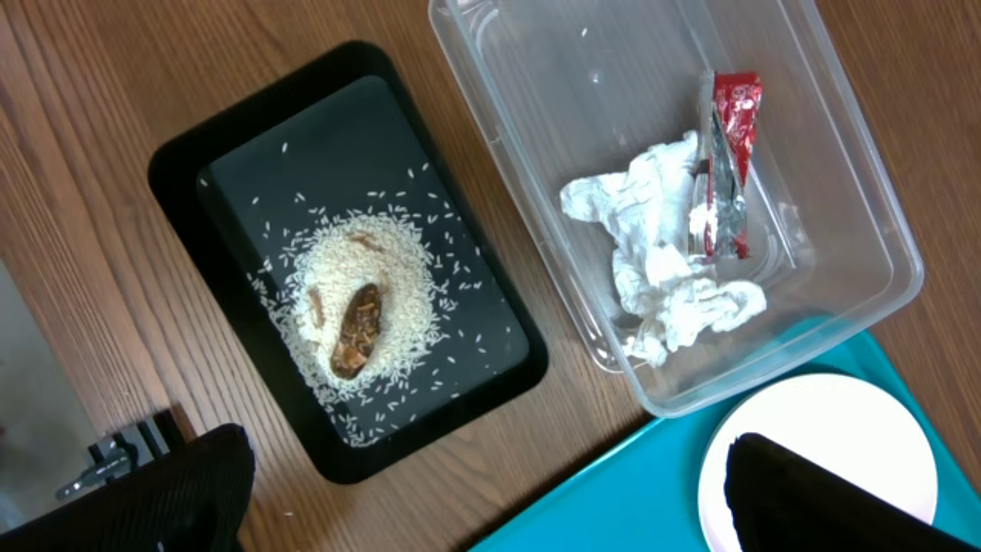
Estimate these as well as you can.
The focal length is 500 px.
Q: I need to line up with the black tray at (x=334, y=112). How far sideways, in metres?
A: Should be 0.117m to the left.
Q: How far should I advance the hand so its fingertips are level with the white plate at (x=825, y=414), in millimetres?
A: 235mm ahead.
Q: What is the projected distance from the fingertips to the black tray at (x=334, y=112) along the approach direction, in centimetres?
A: The black tray at (x=334, y=112) is 31.3cm ahead.
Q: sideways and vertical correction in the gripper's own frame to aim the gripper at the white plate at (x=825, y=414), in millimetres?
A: It's 266mm to the right and 199mm down in the gripper's frame.
